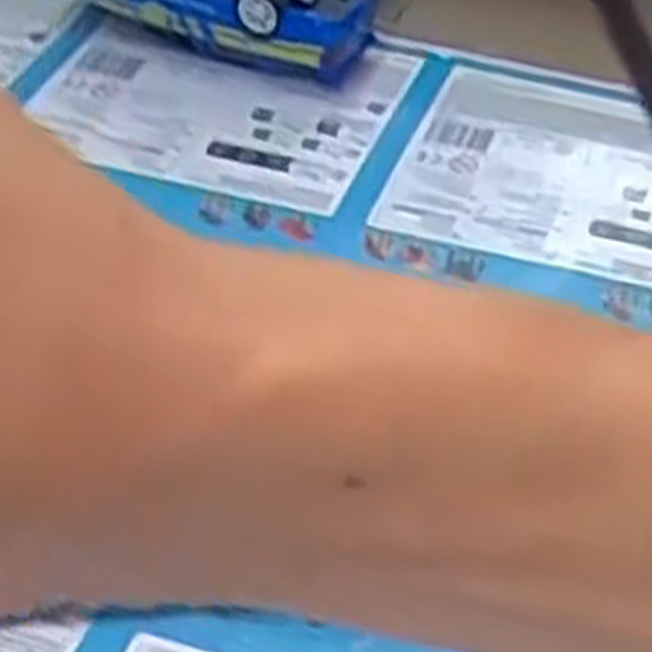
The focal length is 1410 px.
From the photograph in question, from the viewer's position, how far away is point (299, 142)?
1.750 ft

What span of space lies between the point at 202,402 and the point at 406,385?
0.033 metres

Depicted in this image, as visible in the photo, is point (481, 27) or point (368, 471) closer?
point (368, 471)

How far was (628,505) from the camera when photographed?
207 mm

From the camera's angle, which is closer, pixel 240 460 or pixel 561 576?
pixel 240 460

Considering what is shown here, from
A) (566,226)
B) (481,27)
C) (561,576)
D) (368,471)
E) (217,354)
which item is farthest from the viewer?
(481,27)

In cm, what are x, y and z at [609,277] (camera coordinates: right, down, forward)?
(9.6, -1.6, 47.2)

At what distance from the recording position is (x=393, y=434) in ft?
0.586

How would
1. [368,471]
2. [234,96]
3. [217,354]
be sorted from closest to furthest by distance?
[217,354], [368,471], [234,96]

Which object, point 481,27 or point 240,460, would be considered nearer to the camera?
point 240,460

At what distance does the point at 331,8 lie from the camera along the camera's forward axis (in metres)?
0.538

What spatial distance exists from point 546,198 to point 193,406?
36.2 centimetres

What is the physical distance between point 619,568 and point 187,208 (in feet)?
1.064

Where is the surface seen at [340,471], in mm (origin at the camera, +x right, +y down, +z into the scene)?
(2, 18, 175)

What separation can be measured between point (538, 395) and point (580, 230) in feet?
0.977

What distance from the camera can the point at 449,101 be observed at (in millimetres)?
550

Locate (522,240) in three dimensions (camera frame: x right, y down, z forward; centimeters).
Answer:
(6.8, -3.0, 48.6)

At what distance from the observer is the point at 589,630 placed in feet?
0.711

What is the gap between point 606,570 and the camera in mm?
209

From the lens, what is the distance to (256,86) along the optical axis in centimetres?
55.6

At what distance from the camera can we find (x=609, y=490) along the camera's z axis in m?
0.204

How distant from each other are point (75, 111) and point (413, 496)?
15.70 inches

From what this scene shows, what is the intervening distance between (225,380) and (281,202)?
13.76 inches
